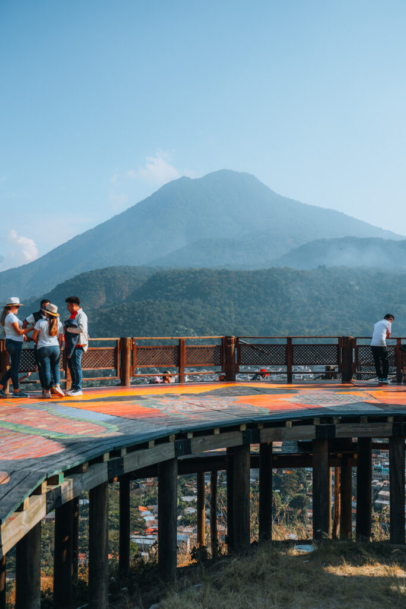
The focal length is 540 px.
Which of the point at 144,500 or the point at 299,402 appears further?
the point at 144,500

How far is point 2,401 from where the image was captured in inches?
391

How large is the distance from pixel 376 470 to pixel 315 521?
3089 cm

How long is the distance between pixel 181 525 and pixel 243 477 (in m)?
21.2

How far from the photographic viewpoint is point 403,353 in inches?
546

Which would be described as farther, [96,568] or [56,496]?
[96,568]

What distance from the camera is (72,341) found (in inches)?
405

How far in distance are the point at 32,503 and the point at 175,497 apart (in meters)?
3.32

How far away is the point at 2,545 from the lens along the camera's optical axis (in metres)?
4.19

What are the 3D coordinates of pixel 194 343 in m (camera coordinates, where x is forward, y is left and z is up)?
(74.56, 1.22, -5.34)

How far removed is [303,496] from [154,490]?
397 inches

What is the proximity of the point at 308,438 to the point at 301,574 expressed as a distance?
86.3 inches

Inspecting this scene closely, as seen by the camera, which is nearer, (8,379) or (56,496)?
(56,496)

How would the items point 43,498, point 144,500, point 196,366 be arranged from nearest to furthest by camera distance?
point 43,498 < point 196,366 < point 144,500

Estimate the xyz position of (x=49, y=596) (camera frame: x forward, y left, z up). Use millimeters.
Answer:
(10062, 2850, -5408)

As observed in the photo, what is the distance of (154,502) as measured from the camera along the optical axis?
33.2 m

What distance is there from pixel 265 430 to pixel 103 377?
4.14m

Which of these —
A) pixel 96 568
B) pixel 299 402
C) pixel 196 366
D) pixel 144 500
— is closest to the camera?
pixel 96 568

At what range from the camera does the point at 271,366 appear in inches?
551

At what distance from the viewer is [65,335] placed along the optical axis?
10.3 m

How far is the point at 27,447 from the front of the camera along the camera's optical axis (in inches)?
246

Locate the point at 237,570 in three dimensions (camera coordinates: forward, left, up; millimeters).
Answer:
(7633, -484, -3727)

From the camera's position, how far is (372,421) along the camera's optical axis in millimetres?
9312
